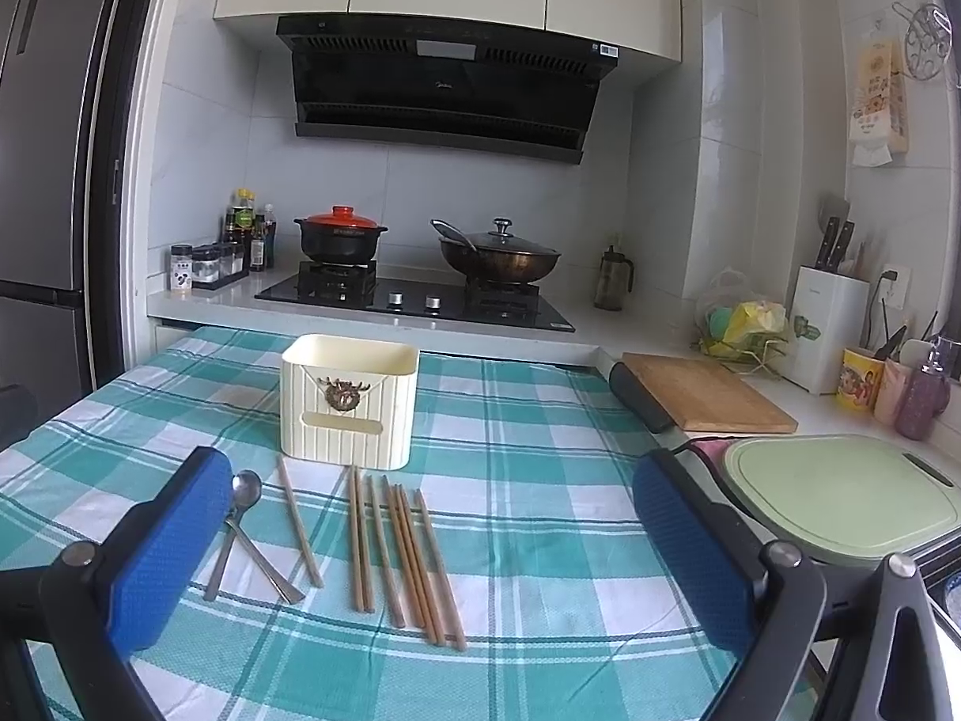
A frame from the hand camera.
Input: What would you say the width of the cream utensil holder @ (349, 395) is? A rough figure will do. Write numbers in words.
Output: six inches
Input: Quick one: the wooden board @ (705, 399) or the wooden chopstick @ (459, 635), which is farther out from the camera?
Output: the wooden board
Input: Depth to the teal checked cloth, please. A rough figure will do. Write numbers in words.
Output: eleven inches
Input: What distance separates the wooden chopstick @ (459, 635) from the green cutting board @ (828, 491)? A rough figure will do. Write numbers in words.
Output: seventeen inches
